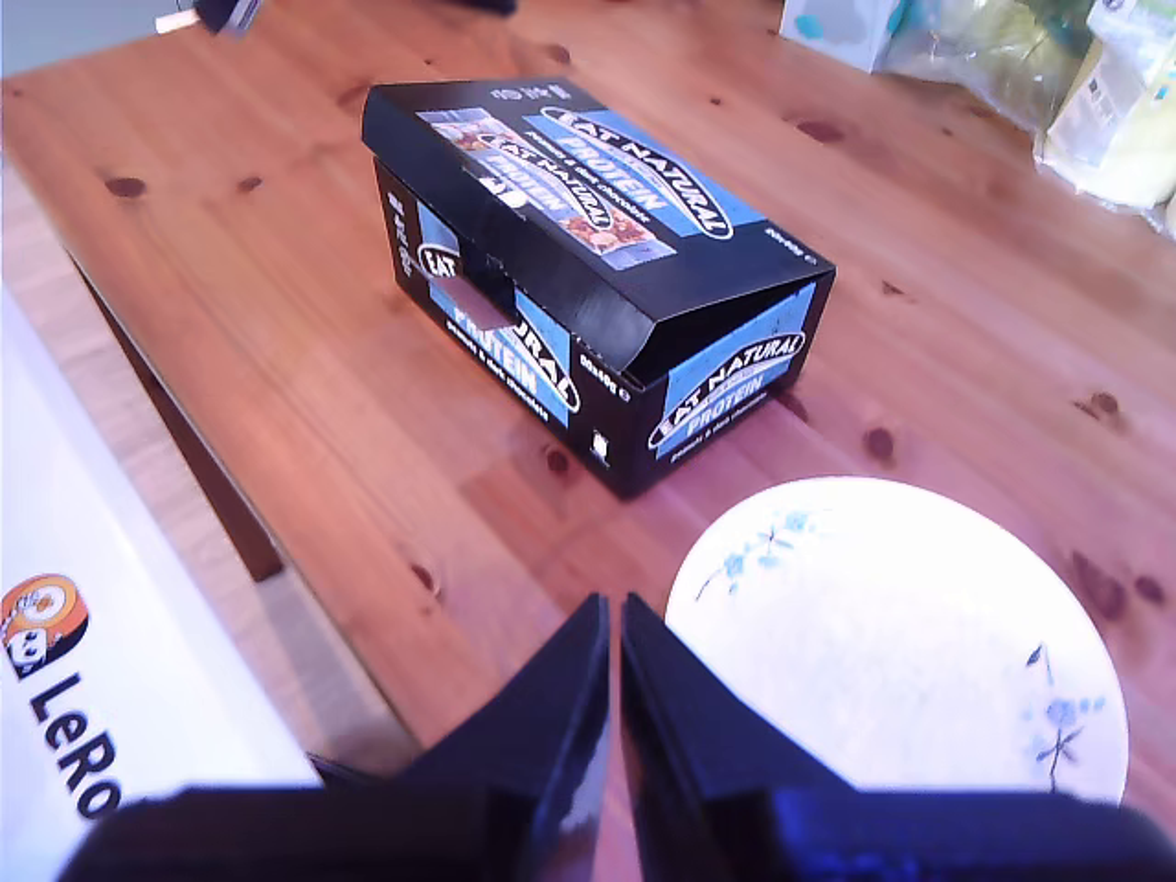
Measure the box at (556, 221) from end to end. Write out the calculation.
Real size ~ 26.1 cm
Edges: (411, 85), (753, 407)
Size in pixels = sqrt((753 - 411)**2 + (407 - 85)**2) = 470 px
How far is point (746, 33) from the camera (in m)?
0.791
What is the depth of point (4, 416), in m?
0.454
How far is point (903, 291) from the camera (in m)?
0.568
